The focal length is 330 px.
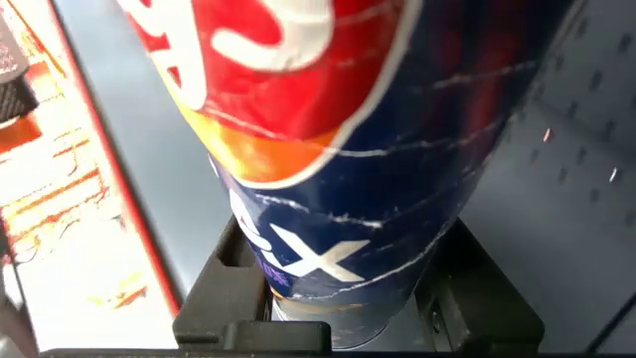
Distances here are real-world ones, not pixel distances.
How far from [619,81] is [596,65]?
1.5 centimetres

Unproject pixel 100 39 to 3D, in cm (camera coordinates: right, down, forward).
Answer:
(-32.2, -20.7, 48.0)

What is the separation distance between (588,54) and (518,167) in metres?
0.100

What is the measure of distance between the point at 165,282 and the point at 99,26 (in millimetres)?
468

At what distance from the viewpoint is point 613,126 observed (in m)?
0.202

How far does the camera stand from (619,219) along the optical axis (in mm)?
223

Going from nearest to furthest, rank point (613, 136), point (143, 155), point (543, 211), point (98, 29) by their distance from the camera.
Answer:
1. point (613, 136)
2. point (543, 211)
3. point (143, 155)
4. point (98, 29)

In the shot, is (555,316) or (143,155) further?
(143,155)

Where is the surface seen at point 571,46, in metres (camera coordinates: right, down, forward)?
(0.158, -0.082, 0.199)

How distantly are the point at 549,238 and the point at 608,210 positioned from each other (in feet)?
0.144

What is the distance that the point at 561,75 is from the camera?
21.1 cm

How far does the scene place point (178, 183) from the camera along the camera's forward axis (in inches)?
11.94

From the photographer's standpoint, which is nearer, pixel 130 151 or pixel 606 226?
pixel 606 226

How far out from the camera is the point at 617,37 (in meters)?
0.180

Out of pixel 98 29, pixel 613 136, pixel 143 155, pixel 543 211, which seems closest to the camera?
pixel 613 136

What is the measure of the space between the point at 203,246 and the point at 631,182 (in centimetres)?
30.5

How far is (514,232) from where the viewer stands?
260 millimetres

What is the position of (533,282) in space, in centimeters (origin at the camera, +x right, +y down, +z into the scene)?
(15.7, 7.6, 23.5)

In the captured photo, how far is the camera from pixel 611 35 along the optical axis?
0.597 feet

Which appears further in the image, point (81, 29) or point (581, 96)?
point (81, 29)

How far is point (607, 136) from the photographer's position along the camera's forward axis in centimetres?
20.7

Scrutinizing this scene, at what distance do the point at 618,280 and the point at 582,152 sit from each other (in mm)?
98

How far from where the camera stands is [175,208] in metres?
0.286
